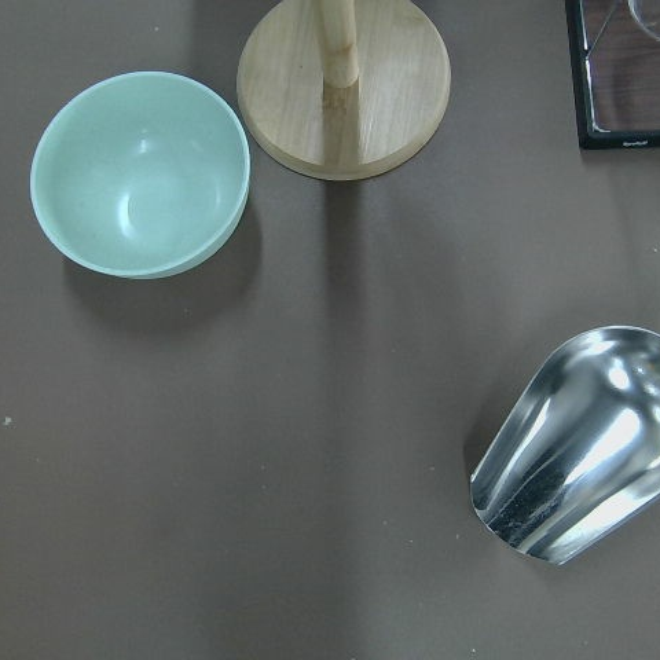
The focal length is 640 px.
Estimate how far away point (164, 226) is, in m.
0.424
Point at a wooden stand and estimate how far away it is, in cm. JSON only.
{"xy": [343, 83], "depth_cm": 43.2}
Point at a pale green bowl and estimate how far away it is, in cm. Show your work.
Location: (140, 172)
Edge pixels: (30, 175), (249, 175)
Apparent size = 249 − 30 = 219 px
Actual size ≈ 13.4 cm
Depth = focal length × actual size / apparent size = 640 × 13.4 / 219 = 39.2 cm
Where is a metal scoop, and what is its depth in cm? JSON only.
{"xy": [593, 439], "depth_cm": 37.0}
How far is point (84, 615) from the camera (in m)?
0.385
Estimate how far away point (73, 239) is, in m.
0.389
